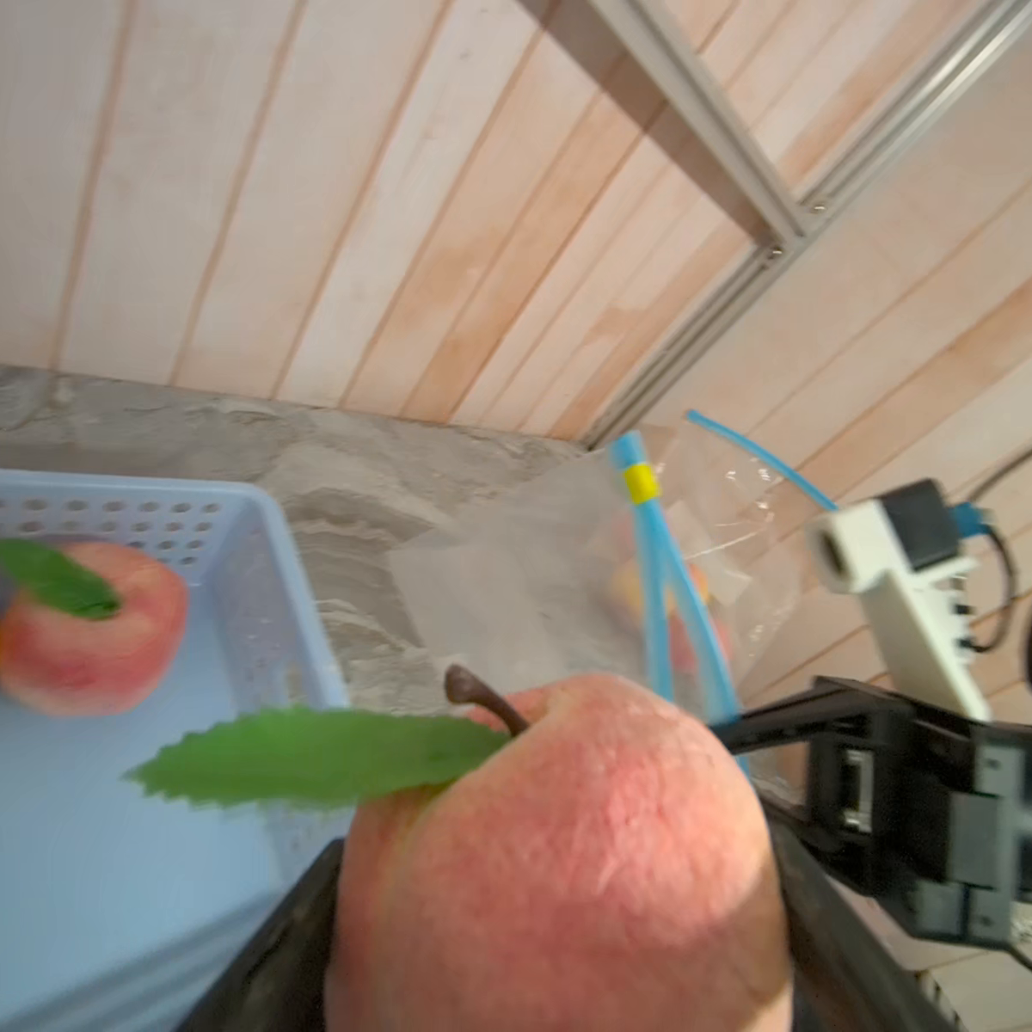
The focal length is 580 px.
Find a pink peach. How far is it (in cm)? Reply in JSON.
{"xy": [557, 856], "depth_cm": 6.9}
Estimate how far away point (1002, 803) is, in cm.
18.1
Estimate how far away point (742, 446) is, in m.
0.732
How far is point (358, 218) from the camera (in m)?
0.412
